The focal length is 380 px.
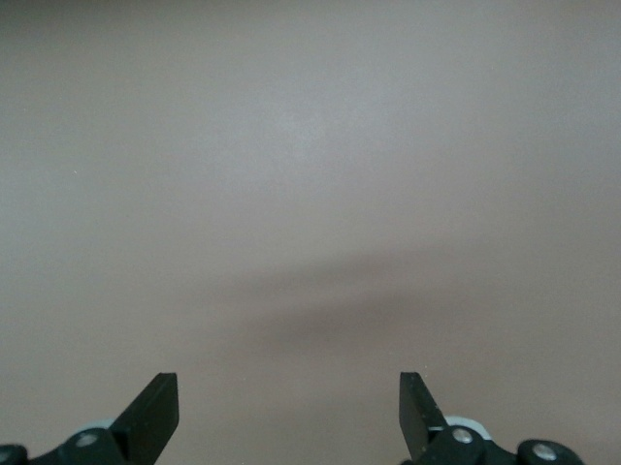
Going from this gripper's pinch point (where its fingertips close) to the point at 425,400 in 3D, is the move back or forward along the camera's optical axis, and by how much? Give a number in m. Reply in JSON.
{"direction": "back", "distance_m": 0.041}

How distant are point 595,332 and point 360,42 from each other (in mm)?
570

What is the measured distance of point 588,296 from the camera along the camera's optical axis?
1.888ft

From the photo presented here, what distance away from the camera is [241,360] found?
0.596 meters

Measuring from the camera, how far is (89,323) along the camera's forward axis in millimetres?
591

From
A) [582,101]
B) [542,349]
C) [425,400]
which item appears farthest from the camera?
[542,349]

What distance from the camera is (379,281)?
1.890 feet

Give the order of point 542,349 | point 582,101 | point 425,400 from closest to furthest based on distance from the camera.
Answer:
point 425,400 < point 582,101 < point 542,349

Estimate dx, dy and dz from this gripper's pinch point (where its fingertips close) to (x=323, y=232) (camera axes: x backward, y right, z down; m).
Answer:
(-0.402, 0.025, -0.068)

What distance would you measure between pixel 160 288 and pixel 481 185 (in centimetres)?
51.1

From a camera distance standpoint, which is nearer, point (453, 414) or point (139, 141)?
point (139, 141)

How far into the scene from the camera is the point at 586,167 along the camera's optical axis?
549mm

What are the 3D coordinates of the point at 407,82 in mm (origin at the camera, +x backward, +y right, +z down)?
(-536, 134, -221)

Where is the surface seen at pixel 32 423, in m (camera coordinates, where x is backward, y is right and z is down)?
(-0.616, -0.463, 0.309)

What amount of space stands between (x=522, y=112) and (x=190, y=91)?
0.481 m

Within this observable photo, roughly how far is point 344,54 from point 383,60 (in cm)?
5.6

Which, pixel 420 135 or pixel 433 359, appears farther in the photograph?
pixel 433 359

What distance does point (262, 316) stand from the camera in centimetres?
58.6

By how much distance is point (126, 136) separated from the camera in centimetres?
55.1

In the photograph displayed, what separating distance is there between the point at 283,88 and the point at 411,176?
226 millimetres

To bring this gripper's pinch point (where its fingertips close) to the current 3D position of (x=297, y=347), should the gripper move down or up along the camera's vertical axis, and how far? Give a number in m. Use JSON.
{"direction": "down", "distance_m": 0.112}

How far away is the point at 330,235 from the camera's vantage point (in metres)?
0.567

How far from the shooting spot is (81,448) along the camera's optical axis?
10.0 centimetres

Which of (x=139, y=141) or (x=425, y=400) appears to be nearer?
(x=425, y=400)

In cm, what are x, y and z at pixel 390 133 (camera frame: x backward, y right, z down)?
(-54.6, 11.2, -15.1)

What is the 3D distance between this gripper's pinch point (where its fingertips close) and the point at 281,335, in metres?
0.437

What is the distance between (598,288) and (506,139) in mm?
273
